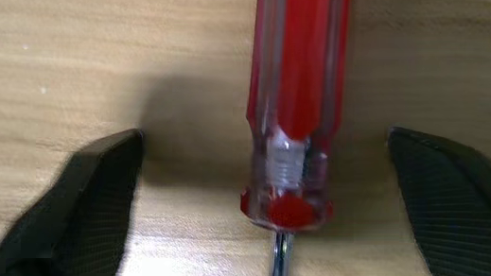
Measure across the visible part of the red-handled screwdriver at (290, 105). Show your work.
Physical size ~ 2.3 cm
Endpoints: (248, 102), (340, 109)
Size in the image = sqrt((340 - 248)**2 + (109 - 102)**2) = 92 px
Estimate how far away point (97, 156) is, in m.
0.08
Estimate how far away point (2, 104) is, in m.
0.11
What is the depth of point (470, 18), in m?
0.10
